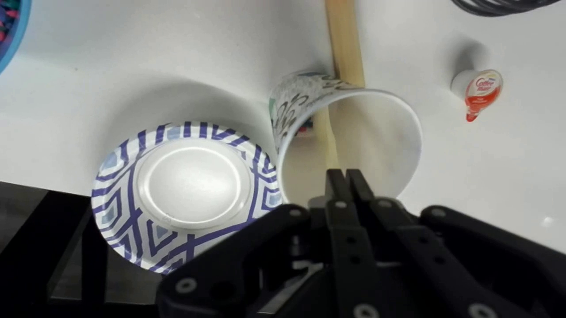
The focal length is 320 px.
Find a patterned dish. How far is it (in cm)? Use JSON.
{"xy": [152, 240], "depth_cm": 28.1}
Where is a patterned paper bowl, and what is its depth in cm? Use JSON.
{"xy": [185, 187], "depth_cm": 29.2}
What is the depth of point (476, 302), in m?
0.07
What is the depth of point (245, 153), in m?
0.26
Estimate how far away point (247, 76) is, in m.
0.27
